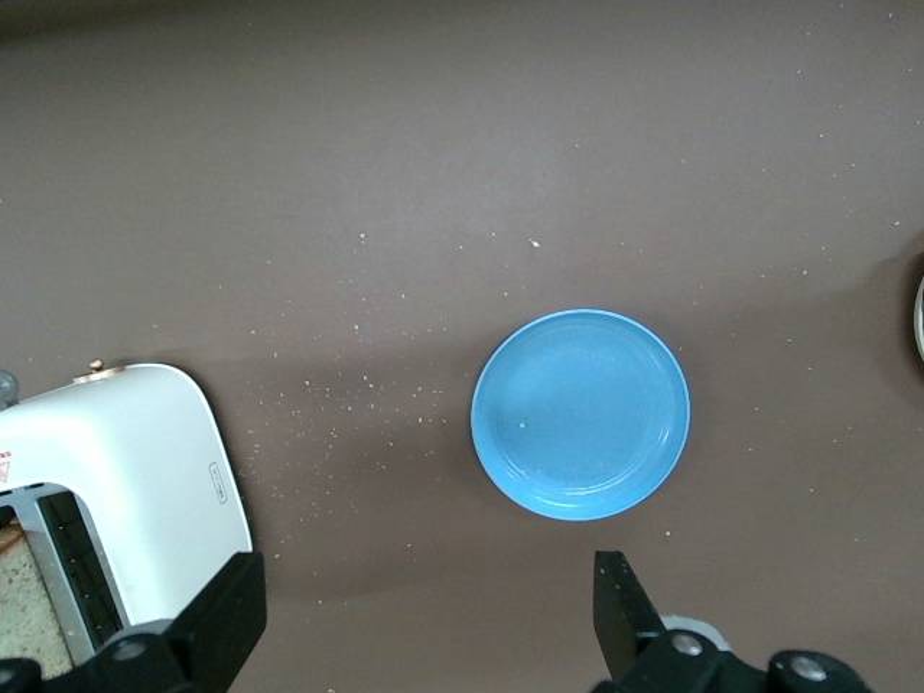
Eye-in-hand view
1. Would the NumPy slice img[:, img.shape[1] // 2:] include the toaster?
no
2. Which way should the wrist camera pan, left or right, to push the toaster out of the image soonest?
right
